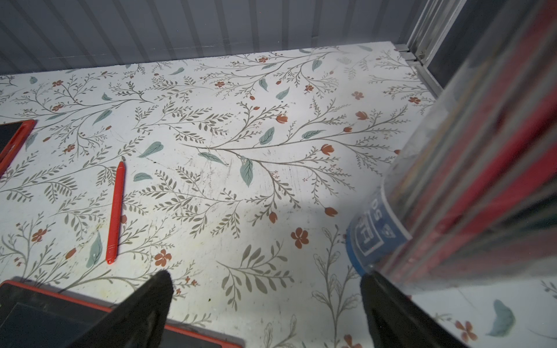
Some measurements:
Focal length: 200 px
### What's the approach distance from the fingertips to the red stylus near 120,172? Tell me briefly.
About 13.9 centimetres.

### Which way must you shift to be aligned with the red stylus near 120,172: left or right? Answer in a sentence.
That's left.

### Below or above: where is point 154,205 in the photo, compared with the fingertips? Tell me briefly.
In the photo, point 154,205 is above the fingertips.

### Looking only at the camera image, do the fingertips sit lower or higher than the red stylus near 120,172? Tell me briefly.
In the camera image, the fingertips appear lower than the red stylus near 120,172.

